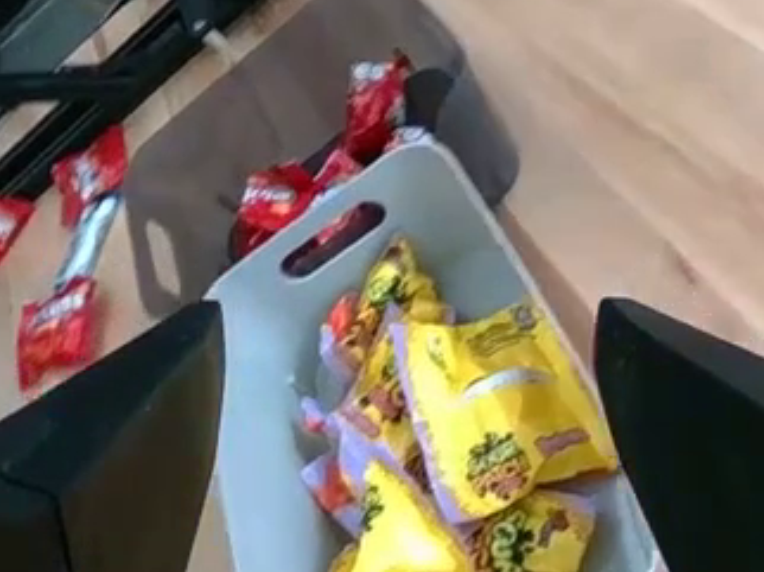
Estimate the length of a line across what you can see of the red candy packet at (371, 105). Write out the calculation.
Actual size ≈ 3.2 cm
Endpoints: (347, 102), (403, 110)
Size in pixels = √((403 − 347)² + (110 − 102)²) = 57 px
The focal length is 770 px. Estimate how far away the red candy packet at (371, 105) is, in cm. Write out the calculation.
Depth = focal length × actual size / size in pixels = 770 × 3.2 / 57 = 43.2 cm
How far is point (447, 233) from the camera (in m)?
0.36
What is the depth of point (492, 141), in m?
0.37
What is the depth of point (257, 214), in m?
0.42
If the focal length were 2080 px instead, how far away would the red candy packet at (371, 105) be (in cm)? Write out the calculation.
Depth = focal length × actual size / size in pixels = 2080 × 3.2 / 57 = 116.8 cm
